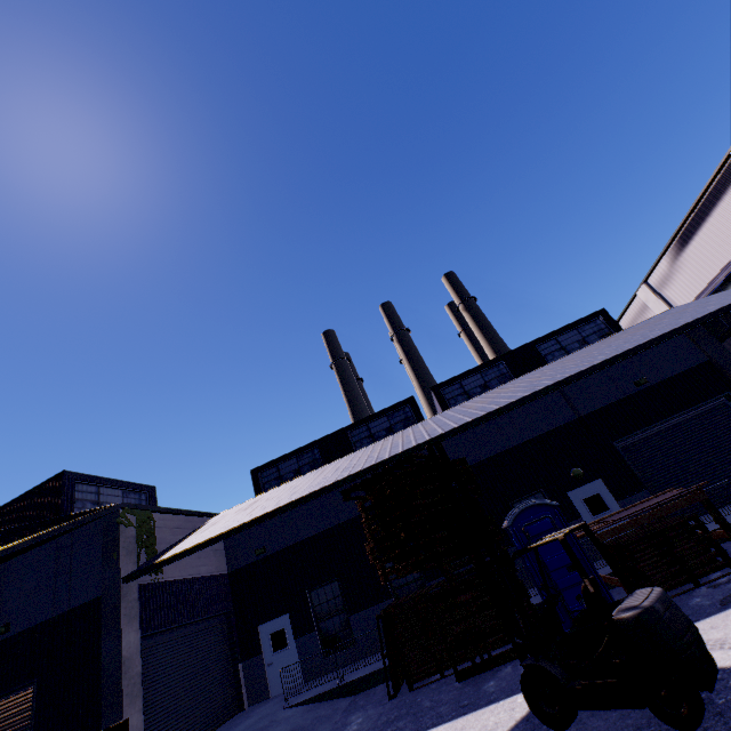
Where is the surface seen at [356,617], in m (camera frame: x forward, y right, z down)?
(15.02, -0.35, 10.35)

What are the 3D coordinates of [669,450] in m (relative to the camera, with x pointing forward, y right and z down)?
(14.94, 12.44, 3.48)

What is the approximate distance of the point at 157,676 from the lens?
11859mm

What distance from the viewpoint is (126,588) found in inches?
464

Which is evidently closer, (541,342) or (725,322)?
(725,322)

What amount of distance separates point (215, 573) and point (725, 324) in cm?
2459

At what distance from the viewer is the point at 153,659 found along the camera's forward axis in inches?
473

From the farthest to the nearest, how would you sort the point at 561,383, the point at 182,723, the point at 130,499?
the point at 130,499, the point at 182,723, the point at 561,383

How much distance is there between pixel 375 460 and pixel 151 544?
9180 millimetres

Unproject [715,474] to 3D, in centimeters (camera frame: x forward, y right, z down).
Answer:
(1423, 1363, 425)

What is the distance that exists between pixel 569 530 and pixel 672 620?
1413 millimetres

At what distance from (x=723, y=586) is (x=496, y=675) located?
5232 mm

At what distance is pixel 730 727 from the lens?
403 cm

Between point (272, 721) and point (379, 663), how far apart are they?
364 centimetres

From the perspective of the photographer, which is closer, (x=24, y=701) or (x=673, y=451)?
(x=24, y=701)

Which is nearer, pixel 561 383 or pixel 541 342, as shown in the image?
pixel 561 383

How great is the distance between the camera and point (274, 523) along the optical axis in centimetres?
1750

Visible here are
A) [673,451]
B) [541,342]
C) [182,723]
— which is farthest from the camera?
[541,342]

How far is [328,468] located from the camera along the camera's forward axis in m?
16.0

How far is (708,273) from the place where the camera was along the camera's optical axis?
1512cm

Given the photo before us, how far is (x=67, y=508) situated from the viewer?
1449 cm

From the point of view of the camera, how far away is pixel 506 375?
824 inches

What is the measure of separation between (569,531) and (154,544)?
1438cm
